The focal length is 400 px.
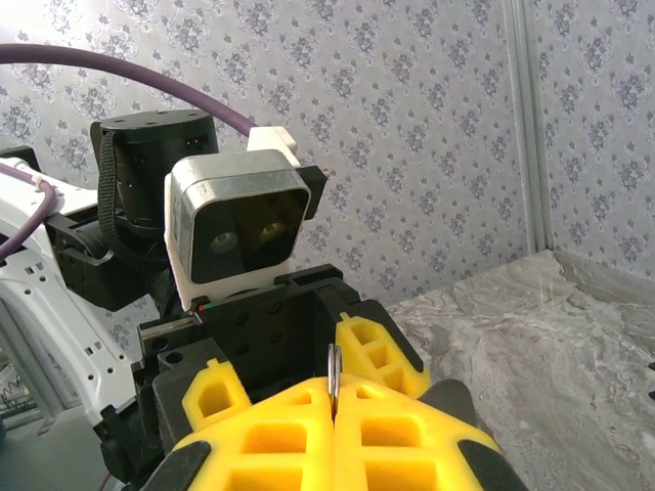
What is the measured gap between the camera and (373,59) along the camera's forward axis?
71.4cm

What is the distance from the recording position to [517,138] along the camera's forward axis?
81.7cm

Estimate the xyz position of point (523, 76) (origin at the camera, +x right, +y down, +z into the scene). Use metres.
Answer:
(0.377, -0.329, 0.768)

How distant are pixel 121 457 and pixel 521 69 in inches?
34.79

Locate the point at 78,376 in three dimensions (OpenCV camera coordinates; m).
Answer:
(-0.255, 0.134, 0.403)

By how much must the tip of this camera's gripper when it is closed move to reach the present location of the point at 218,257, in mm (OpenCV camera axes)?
(-41, -31, 52)

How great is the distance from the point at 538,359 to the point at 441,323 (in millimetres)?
170

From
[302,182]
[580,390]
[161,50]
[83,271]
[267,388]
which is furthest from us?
[161,50]

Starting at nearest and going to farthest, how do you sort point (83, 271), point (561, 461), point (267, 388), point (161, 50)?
1. point (267, 388)
2. point (83, 271)
3. point (561, 461)
4. point (161, 50)

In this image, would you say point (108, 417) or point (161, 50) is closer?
point (108, 417)

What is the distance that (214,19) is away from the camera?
25.20 inches

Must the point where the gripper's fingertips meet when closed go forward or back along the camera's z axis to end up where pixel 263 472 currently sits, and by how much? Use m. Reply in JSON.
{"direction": "back", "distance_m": 0.034}

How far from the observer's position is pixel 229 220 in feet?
0.435

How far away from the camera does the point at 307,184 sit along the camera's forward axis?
14.4 centimetres

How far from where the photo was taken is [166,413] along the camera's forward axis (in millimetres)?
118

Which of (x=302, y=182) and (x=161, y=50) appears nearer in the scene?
(x=302, y=182)

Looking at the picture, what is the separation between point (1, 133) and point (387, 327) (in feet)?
2.350

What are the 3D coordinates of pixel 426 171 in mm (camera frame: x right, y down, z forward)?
(193, -148, 790)

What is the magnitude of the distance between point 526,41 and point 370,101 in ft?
1.054

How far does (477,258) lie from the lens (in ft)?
2.847

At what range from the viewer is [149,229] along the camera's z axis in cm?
20.6

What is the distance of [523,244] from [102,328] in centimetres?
82.3

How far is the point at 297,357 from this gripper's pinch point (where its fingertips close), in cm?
9.8

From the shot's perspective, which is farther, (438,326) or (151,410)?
(438,326)

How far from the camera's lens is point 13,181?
1.134 ft

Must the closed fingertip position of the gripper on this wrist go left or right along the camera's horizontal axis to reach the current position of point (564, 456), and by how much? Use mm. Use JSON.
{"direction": "right", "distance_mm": 237}

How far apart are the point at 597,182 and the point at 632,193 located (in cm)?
6.9
